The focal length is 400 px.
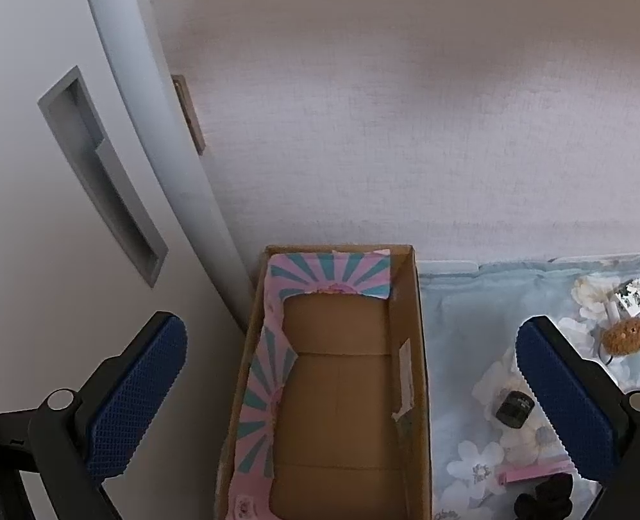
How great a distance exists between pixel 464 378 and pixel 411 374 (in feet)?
0.297

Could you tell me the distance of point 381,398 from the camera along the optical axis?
409 millimetres

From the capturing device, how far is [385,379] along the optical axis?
0.423 metres

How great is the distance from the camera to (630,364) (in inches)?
14.35

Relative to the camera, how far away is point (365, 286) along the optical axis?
459mm

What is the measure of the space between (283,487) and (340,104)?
381 mm

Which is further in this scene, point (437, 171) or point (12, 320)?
point (437, 171)

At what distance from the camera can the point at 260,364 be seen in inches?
15.11

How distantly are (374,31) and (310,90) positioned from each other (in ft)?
0.263

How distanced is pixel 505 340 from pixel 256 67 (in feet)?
1.302

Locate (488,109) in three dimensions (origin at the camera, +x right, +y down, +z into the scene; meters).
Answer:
(0.149, -0.132, 0.308)

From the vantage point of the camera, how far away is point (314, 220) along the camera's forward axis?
444 millimetres

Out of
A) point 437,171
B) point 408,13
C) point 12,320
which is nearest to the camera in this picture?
point 12,320

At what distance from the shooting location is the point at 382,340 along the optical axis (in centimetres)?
44.8

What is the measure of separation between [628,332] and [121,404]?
1.727 feet

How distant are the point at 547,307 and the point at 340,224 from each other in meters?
0.279

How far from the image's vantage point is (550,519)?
0.274m

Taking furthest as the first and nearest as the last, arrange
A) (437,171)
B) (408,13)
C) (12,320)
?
(437,171), (408,13), (12,320)

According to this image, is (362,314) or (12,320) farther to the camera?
(362,314)

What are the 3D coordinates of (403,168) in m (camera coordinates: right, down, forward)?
(0.082, -0.090, 0.375)

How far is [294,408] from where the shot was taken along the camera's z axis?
0.415 metres

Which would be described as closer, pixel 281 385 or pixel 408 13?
pixel 408 13

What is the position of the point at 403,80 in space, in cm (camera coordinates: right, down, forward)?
(7.0, -15.4, 30.8)
